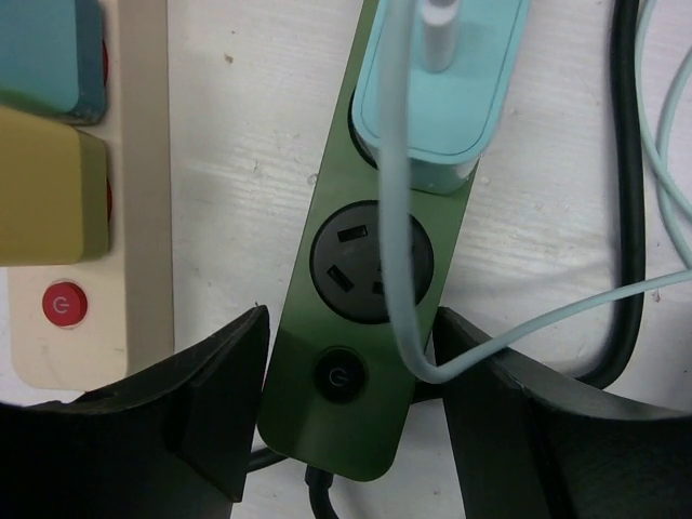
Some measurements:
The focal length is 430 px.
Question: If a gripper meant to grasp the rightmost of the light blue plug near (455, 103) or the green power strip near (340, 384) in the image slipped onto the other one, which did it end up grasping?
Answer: The green power strip.

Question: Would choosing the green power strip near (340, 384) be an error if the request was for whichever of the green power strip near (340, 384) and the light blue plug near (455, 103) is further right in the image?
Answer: Yes.

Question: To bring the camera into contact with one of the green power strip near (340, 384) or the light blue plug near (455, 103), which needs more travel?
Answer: The green power strip.

